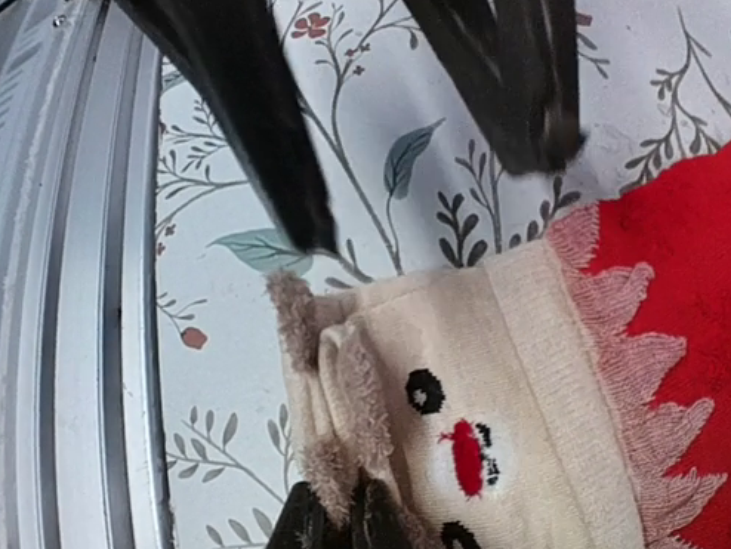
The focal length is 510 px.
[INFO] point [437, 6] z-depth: 0.09 metres
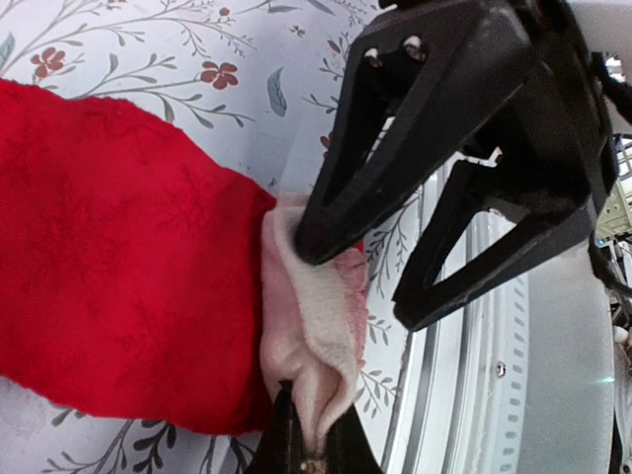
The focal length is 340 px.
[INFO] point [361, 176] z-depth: 0.08 metres
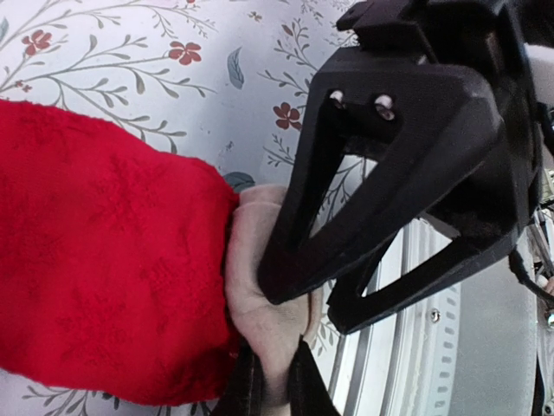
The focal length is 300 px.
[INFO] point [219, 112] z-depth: 0.13 metres
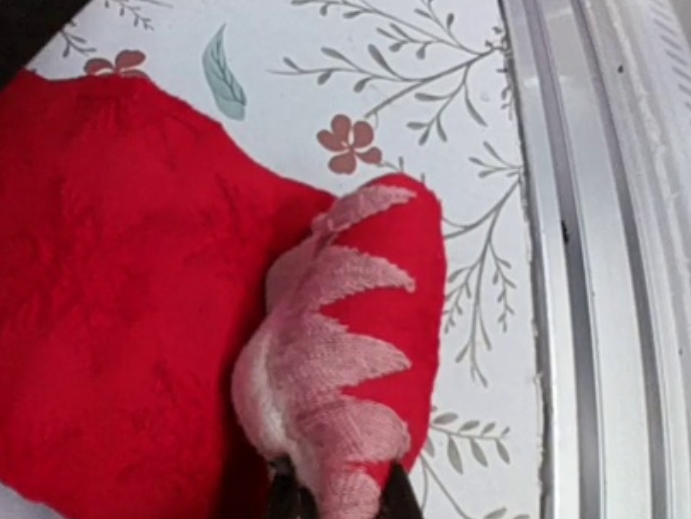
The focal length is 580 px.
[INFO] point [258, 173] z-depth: 0.12 metres
